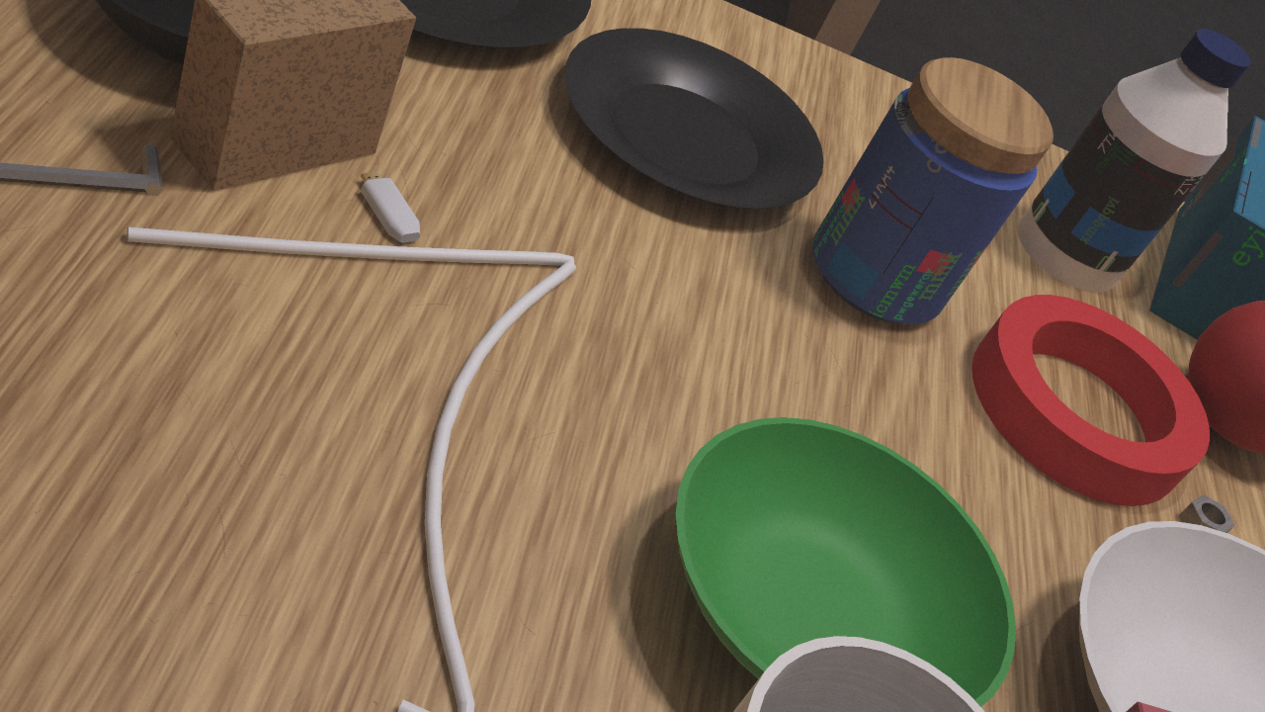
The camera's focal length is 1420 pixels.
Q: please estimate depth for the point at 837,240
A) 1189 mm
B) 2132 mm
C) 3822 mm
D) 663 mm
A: D)
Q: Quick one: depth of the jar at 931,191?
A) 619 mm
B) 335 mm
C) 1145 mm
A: A)
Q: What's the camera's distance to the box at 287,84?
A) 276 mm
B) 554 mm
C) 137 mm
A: B)
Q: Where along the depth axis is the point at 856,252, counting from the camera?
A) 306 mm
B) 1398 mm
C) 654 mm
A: C)
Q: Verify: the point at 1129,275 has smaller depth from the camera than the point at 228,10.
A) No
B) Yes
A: A)
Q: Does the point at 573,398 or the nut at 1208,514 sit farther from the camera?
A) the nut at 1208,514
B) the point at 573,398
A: A)
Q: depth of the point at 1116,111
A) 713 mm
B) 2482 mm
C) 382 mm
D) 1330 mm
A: A)
